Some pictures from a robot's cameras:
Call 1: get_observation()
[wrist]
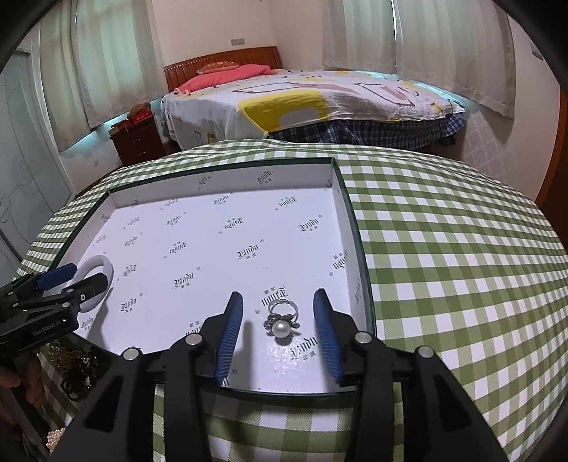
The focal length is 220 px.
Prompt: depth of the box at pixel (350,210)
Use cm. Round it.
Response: 15

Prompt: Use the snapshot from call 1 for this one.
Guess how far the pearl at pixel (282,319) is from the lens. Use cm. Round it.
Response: 12

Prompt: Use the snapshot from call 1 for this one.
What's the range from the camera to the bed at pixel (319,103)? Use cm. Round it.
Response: 43

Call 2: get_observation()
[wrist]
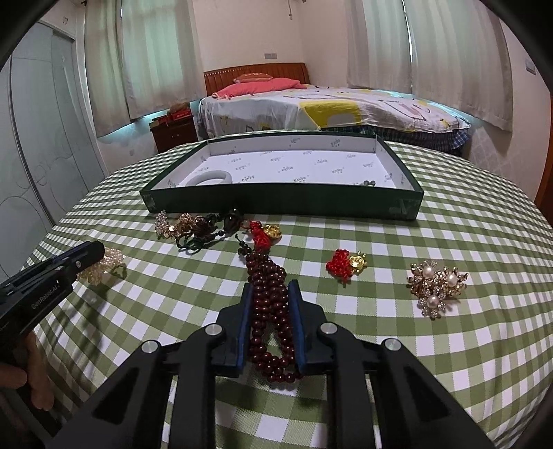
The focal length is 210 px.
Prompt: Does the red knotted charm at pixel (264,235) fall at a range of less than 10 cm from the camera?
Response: no

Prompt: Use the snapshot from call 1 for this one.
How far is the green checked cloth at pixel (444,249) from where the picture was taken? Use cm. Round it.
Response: 16

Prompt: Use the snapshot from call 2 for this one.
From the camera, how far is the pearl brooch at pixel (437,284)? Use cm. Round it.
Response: 11

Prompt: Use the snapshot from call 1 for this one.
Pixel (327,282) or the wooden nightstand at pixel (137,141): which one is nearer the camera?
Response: pixel (327,282)

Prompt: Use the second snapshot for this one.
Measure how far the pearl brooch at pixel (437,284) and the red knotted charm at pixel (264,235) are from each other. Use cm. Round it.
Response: 14

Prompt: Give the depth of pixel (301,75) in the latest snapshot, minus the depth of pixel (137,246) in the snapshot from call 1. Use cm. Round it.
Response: 200

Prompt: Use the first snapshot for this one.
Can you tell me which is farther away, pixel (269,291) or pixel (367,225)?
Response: pixel (367,225)

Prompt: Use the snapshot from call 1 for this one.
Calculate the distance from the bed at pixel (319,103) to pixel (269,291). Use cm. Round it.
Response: 48

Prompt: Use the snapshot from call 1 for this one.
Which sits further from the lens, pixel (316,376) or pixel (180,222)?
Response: pixel (180,222)

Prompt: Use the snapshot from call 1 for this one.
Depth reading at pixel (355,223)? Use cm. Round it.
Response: 14

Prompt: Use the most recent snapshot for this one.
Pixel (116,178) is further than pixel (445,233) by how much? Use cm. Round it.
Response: 29

